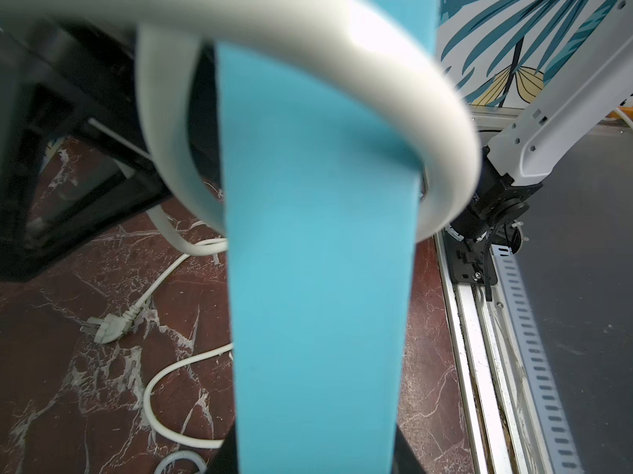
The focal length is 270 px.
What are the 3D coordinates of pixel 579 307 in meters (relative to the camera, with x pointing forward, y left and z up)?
(0.422, -0.413, -0.103)

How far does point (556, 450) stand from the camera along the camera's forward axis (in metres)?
0.335

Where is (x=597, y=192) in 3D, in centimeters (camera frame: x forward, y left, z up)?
(53.3, -55.6, 8.4)

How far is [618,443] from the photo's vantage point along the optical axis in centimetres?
34.2

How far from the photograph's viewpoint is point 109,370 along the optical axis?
0.340 meters

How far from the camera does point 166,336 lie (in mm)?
363

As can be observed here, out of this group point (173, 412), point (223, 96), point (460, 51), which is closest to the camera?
point (223, 96)

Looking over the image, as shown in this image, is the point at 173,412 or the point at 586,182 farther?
the point at 586,182

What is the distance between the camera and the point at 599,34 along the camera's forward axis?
234mm

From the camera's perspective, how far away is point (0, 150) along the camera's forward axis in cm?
7.3

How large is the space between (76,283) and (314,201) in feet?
1.623

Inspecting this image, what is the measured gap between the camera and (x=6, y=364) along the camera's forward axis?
0.334 meters

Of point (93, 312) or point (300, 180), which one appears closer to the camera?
point (300, 180)

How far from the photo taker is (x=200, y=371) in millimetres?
347

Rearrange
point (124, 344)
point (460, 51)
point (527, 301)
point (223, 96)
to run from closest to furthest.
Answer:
point (223, 96) → point (124, 344) → point (527, 301) → point (460, 51)

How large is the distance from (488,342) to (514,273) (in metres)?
0.128

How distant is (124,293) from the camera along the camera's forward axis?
38.6cm

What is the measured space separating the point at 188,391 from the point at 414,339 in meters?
0.311

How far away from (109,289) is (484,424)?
0.545 meters

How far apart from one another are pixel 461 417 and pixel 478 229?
0.247 metres

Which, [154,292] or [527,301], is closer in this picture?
[154,292]

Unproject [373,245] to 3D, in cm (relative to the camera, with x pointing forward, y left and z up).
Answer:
(5.0, -1.1, -0.2)

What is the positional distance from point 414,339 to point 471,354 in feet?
0.269
